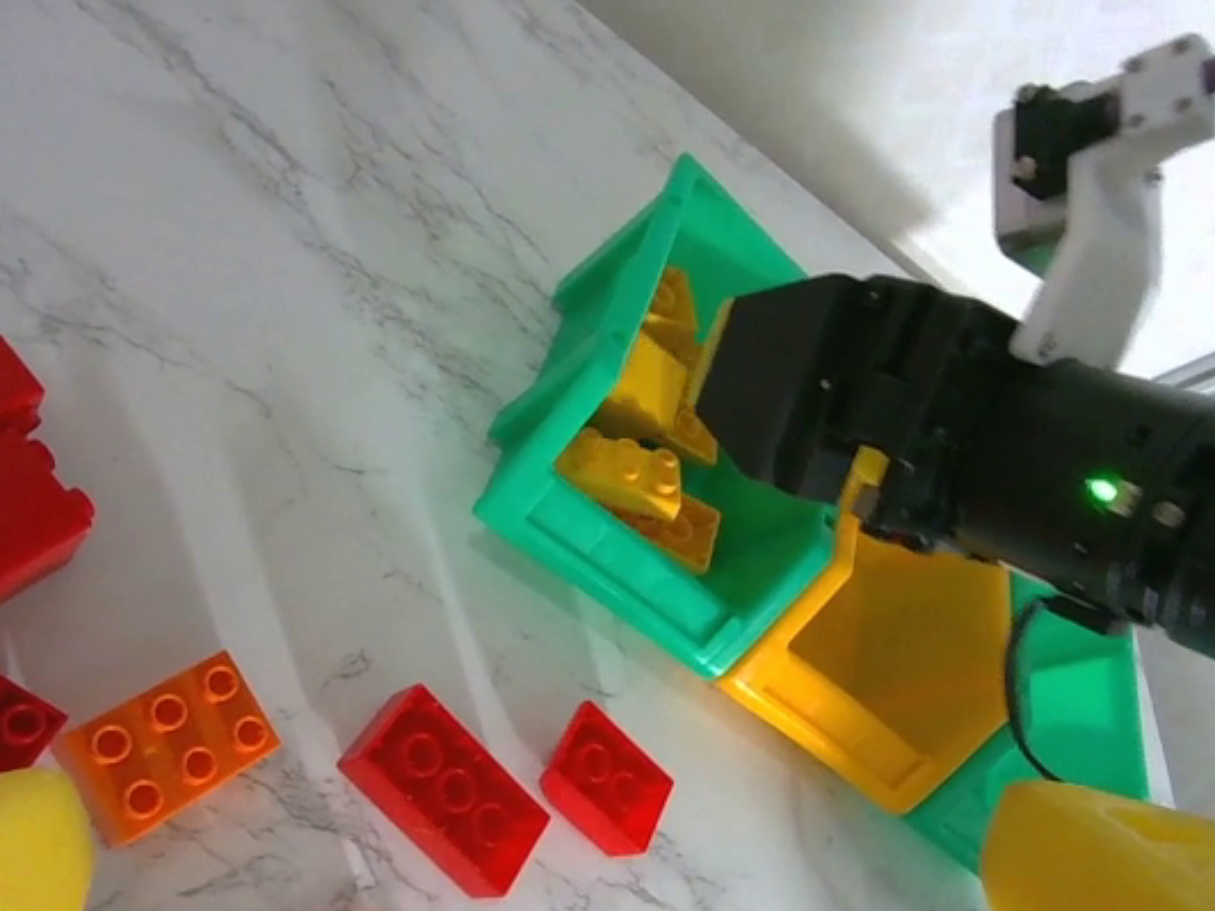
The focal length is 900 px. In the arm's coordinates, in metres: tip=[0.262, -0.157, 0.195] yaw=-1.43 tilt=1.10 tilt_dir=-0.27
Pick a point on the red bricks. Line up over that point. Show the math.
Red bricks: pixel (446, 788)
Going straight down, the gripper lands at: (102, 896)
Error right in the picture ≈ 0.090 m
Error up in the picture ≈ 0.036 m
Picture right, in the arm's axes = (cos(yaw), sin(yaw)) = (cos(-1.43), sin(-1.43)) = (0.140, -0.990)
Picture up, in the arm's axes = (-sin(yaw), cos(yaw)) = (0.990, 0.140)
Move = error right × picture right + error up × picture up = 0.090 × (0.140, -0.990) + 0.036 × (0.990, 0.140) = (0.048, -0.084) m
Goal = tip + move = (0.262, -0.157) + (0.048, -0.084) = (0.310, -0.241) m
Length of the move = √(0.048² + (-0.084)²) = 0.097 m
Lined up already (within 0.02 m)? 0.097 ≥ 0.02, so no
